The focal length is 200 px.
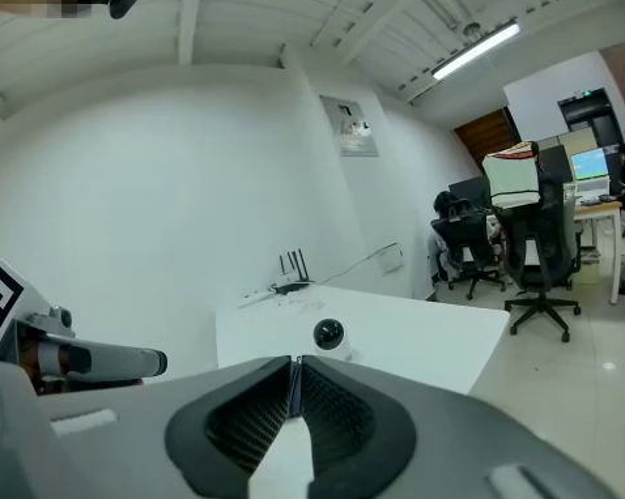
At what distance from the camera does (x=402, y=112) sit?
2497mm

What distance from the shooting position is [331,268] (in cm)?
150.6

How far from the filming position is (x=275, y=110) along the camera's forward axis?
1.421 meters

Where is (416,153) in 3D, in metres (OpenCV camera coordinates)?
(1.434, -1.320, 2.441)

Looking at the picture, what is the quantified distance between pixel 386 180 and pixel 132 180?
1914mm

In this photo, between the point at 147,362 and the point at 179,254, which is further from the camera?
the point at 179,254

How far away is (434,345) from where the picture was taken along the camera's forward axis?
1.146 ft

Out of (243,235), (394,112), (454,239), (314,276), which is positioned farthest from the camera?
(394,112)

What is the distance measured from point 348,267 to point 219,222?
0.958m

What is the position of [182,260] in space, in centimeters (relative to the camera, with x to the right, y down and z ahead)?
(-76.1, 6.0, 101.6)

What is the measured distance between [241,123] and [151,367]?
1.602 metres

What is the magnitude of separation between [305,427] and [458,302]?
2.120 meters

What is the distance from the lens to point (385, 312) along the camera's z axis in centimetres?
56.5

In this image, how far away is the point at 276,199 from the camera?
135.9 cm

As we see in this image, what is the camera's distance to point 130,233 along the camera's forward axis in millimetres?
870

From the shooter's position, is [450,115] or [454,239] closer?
[454,239]

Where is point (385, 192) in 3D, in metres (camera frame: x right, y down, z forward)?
(0.632, -0.495, 1.654)

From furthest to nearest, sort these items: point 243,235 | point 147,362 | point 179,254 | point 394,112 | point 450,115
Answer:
point 450,115 > point 394,112 > point 243,235 > point 179,254 > point 147,362

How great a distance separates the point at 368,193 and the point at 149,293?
5.460ft

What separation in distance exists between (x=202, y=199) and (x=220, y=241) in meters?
0.290

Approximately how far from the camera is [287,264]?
135.5 centimetres

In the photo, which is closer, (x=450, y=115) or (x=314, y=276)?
(x=314, y=276)

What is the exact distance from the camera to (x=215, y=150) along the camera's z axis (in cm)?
116.4
